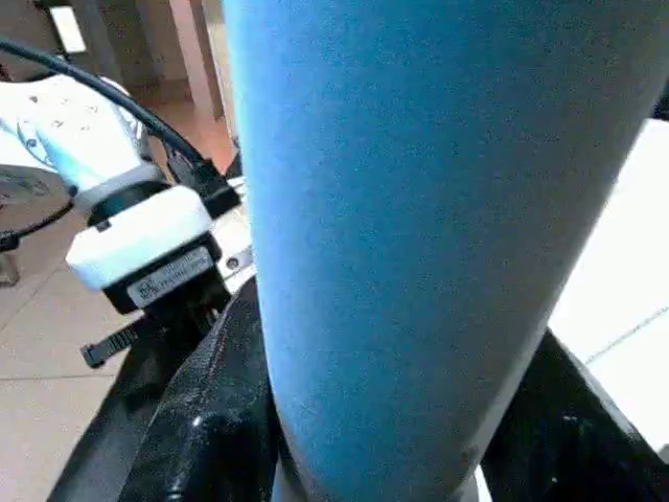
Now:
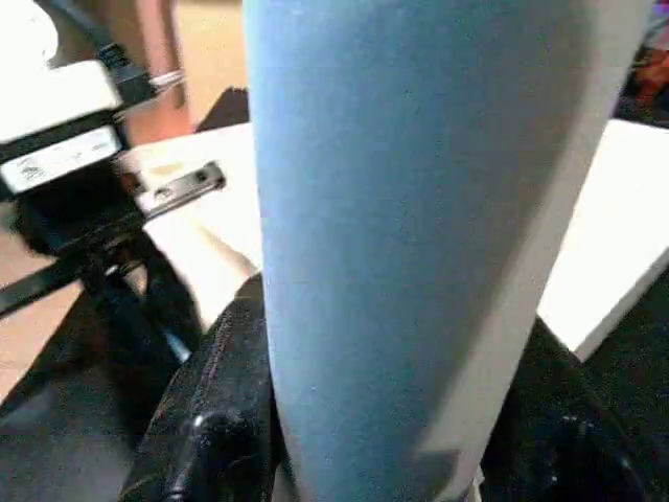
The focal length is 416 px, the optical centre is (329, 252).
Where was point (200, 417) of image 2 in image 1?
on the gripper
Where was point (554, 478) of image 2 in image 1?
on the gripper
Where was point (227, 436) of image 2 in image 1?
on the gripper
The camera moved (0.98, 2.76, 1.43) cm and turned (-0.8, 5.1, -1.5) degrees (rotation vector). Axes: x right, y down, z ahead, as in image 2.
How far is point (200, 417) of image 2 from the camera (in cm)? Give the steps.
Match in image 1: it moves with the camera, so can't triangulate
Depth ≈ 6.3 cm
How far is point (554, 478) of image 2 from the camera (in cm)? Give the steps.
Match in image 1: it moves with the camera, so can't triangulate
Depth ≈ 6.5 cm
